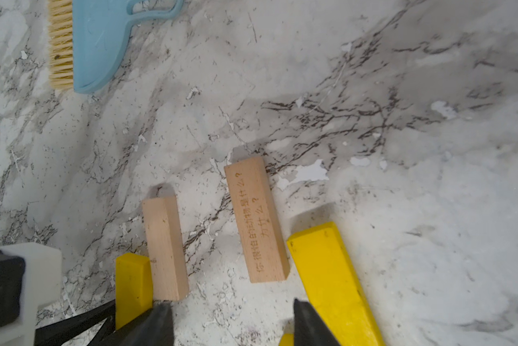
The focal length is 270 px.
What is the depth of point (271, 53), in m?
0.18
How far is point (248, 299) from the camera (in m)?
0.20
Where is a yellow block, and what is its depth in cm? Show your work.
Position in the image: (134, 269)
Endpoints: (115, 291), (152, 291)
Size in the image = 152 − 115 = 37 px
Physical size ≈ 3.2 cm
Distance = focal length × physical size ÷ size in the image = 270 × 3.2 ÷ 37 = 23.4 cm
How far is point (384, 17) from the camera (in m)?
0.15
